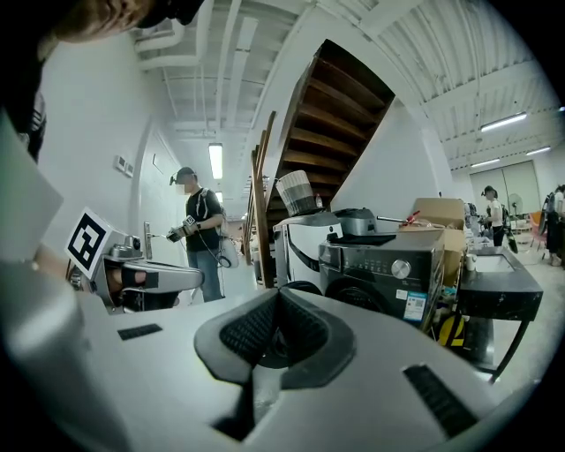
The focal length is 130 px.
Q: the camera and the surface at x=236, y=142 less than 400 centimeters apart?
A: Yes
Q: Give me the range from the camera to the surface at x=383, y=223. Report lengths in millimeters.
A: About 1511 millimeters
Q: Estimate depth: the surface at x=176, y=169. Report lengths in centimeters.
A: About 160.0 centimeters
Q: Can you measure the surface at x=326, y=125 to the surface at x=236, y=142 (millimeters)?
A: About 1554 millimeters
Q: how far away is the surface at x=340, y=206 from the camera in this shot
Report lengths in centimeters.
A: About 222.7 centimeters
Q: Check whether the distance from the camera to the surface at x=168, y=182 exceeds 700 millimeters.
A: Yes
